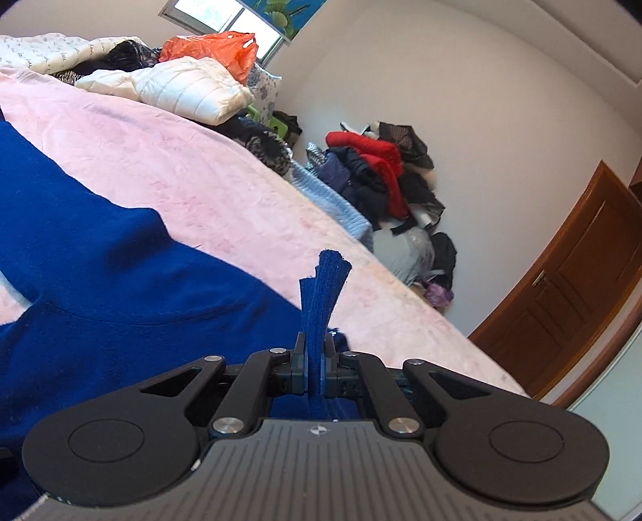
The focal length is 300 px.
Query: depth of the spot at (80, 227)
(in inches)
Result: 7.0
Query: depth of the brown wooden door at (569, 304)
(in inches)
Result: 65.9
Query: depth of the spot at (213, 267)
(in inches)
Result: 10.0
Query: depth of the spot at (276, 72)
(in inches)
Result: 90.7
Query: depth of the spot at (212, 107)
(in inches)
Result: 25.1
Query: depth of the spot at (103, 198)
(in inches)
Result: 8.9
Query: Let me know the depth of the spot at (504, 330). (in inches)
Result: 76.3
